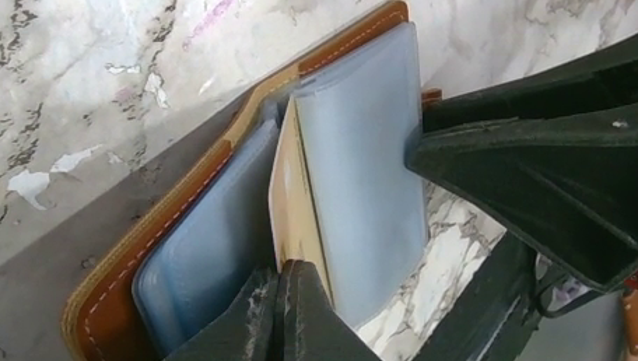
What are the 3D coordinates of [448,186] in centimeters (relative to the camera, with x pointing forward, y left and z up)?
(21.4, -4.6, -0.2)

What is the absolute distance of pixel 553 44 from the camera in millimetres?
350

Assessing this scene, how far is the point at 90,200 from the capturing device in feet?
0.43

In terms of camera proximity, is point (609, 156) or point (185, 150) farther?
point (609, 156)

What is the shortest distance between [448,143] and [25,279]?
13.4cm

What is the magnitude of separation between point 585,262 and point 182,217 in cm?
14.3

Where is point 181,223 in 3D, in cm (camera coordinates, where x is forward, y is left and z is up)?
(12.2, 2.8, -0.9)

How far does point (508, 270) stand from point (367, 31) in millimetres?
233

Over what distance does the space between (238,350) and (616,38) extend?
0.47 metres

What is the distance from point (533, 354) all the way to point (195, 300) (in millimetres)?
406

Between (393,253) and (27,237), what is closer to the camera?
(27,237)

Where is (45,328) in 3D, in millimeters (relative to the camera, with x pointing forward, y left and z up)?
(128, 58, -32)

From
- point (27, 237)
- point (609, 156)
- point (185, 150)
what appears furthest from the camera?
point (609, 156)

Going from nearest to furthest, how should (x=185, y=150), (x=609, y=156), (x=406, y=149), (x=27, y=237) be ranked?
(x=27, y=237), (x=185, y=150), (x=609, y=156), (x=406, y=149)

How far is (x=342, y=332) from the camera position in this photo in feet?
0.31

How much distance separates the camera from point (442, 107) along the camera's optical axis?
21.9cm

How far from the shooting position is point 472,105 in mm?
214

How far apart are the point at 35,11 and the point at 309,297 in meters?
0.07

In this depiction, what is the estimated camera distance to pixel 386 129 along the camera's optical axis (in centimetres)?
20.3

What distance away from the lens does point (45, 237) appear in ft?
0.41

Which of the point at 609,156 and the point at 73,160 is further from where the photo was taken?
the point at 609,156

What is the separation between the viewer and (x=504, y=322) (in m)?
0.38

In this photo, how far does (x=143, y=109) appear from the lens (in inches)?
5.35
